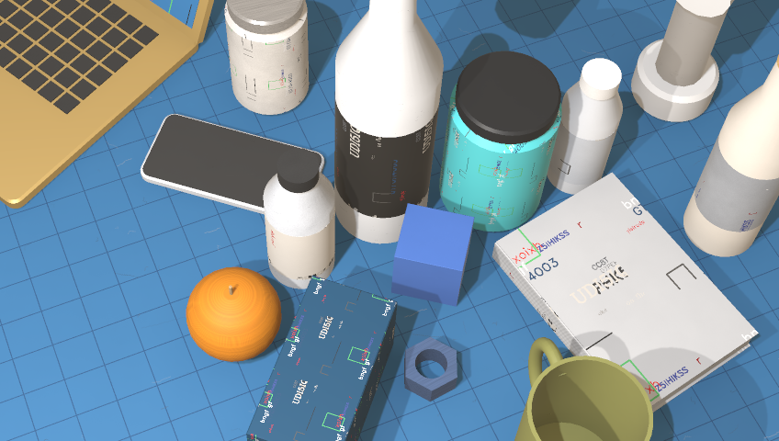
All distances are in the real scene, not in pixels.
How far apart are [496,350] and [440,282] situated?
0.069 m

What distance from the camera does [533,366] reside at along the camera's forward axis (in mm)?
959

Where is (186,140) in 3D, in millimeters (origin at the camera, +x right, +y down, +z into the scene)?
(-169, -67, 1099)

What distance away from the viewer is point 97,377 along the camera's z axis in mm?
994

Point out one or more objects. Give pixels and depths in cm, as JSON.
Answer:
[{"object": "bottle", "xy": [299, 220], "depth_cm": 95.5}]

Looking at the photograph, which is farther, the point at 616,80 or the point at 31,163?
the point at 31,163

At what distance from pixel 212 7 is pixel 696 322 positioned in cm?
50.7

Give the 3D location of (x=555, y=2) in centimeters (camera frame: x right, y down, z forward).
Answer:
(15.1, -19.9, 120.2)

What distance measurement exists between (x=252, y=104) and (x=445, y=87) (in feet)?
0.554

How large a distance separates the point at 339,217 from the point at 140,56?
23.3 centimetres

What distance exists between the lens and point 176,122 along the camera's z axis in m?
1.107

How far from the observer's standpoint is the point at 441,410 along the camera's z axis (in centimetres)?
99.1

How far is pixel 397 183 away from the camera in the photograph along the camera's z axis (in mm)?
989

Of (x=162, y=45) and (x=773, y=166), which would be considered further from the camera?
(x=162, y=45)

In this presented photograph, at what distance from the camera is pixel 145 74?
3.698 ft

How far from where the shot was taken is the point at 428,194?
109.0 cm

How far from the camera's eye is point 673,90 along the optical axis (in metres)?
1.112

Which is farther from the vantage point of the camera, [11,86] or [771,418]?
[11,86]
